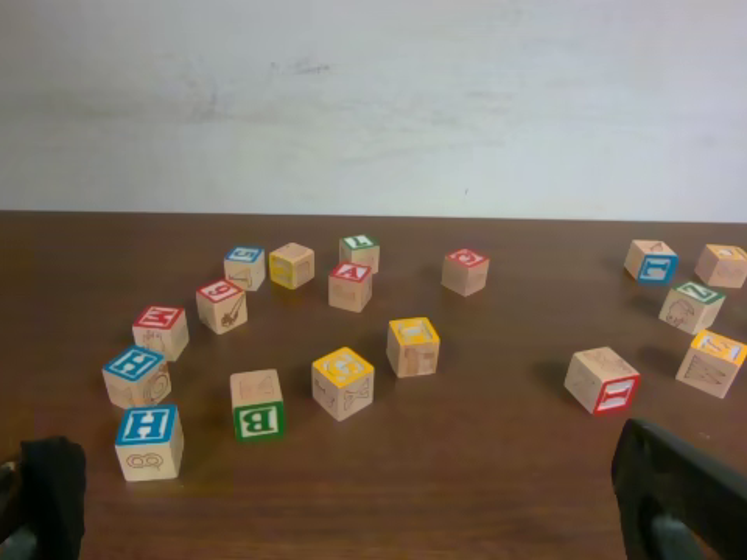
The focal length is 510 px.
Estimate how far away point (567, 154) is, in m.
0.578
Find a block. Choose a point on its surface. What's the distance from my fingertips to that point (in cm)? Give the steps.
Where the fingertips would meet: at (328, 459), depth ≈ 9.5 cm
Block: at (151, 436), depth ≈ 27.8 cm
Forward = object depth − fingertip depth = 27.8 − 9.5 = 18.3 cm
Right of the fingertips ≈ -10.0 cm
Down from the fingertips ≈ 5.2 cm
Straight-line distance = √(forward² + right² + down²) = √(18.3² + (-10.0)² + 5.2²) = 21.5 cm
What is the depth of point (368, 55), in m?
0.534
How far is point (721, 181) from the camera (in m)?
0.587
